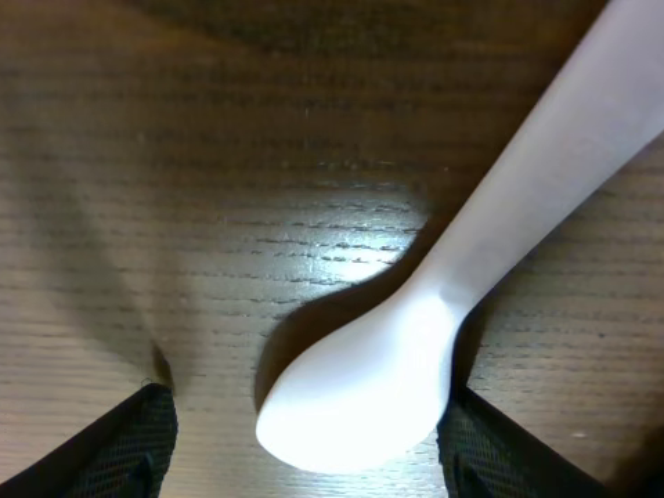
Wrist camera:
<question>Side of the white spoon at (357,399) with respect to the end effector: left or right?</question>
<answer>Should be right.</answer>
